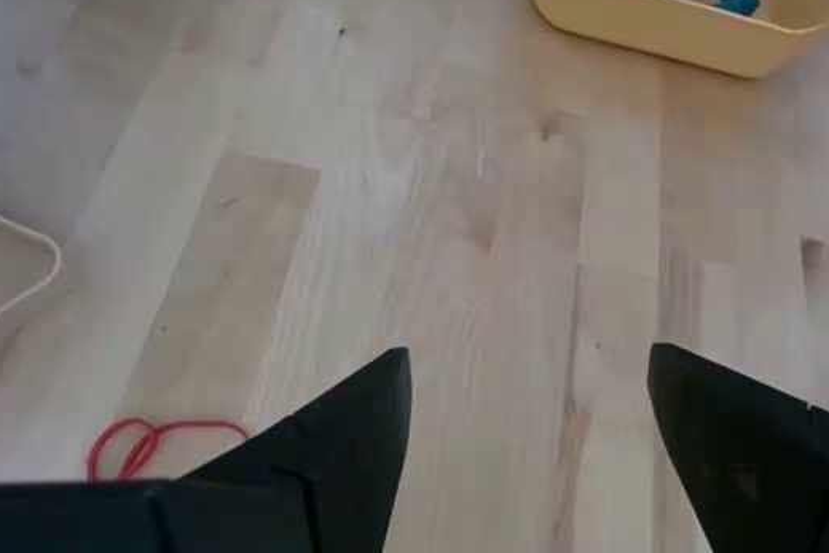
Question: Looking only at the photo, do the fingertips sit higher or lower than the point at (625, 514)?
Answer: Higher

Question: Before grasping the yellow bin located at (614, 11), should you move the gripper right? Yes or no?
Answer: Yes

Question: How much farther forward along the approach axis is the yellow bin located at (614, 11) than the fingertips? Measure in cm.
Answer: 24.2 cm

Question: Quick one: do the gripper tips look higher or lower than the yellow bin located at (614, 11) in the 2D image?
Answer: Lower

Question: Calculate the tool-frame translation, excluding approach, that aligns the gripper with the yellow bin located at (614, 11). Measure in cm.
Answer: 6.9 cm to the right, 9.6 cm up

